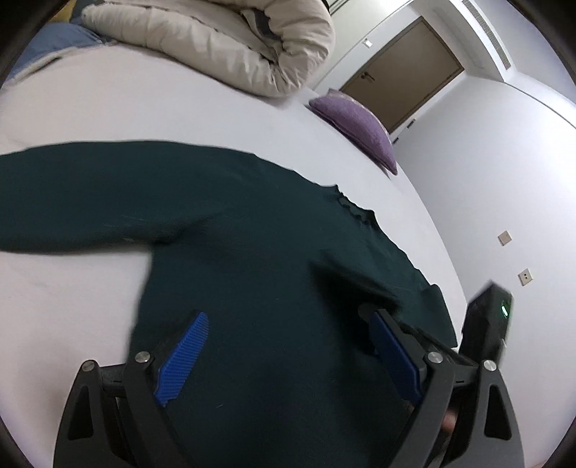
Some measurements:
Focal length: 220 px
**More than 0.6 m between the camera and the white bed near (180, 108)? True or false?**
False

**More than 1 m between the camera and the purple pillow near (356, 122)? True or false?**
False

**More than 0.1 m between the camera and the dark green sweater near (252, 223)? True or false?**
True

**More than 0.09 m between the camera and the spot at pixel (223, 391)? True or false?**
True

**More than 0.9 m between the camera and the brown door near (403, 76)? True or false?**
True

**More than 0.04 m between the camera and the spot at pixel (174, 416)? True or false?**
True

